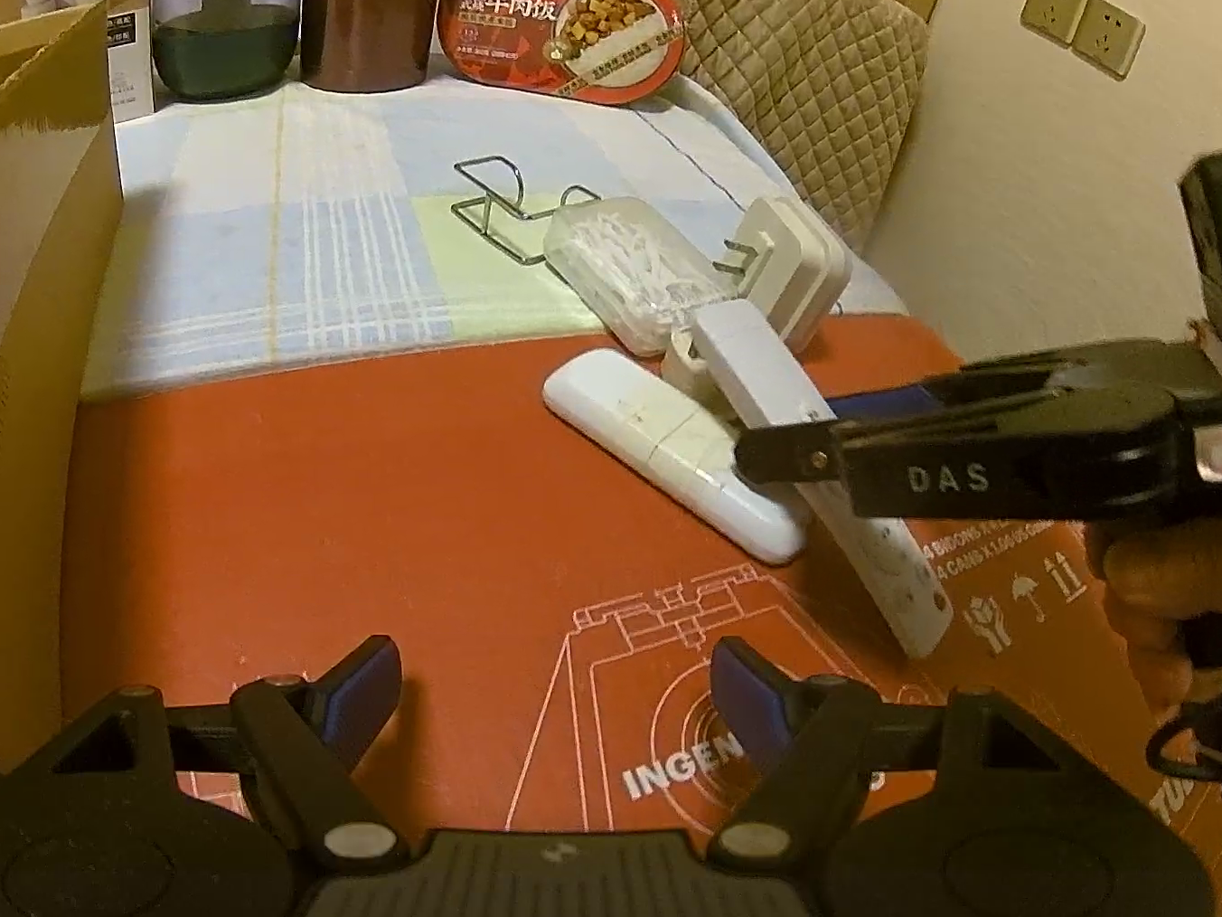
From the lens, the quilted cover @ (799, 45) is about 61 centimeters away.
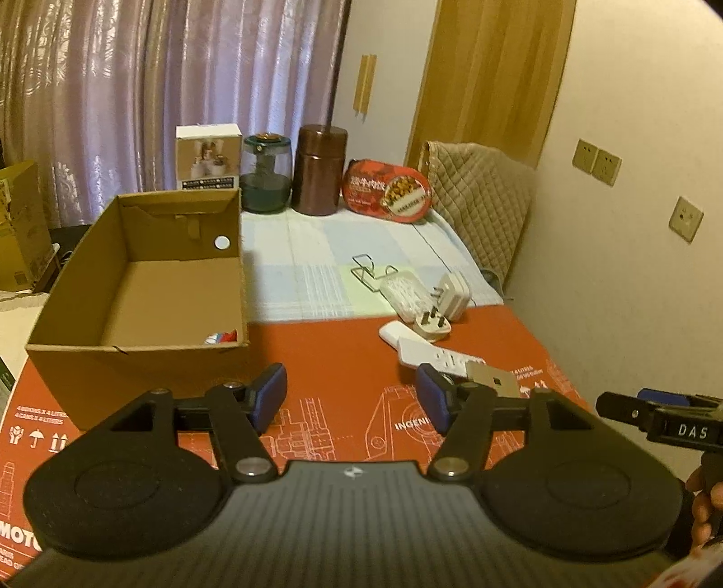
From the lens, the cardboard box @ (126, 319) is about 40 centimeters away.
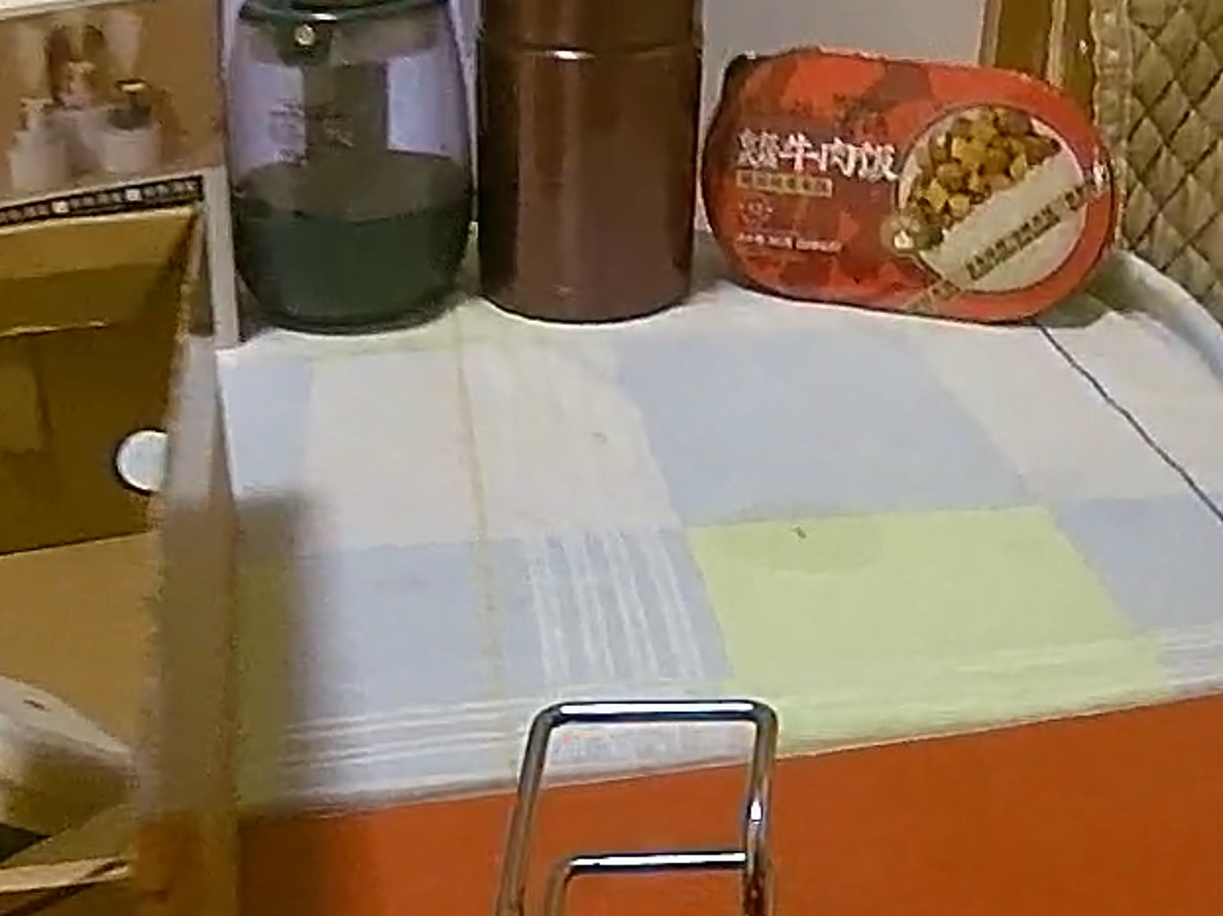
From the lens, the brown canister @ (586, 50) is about 65 centimeters away.
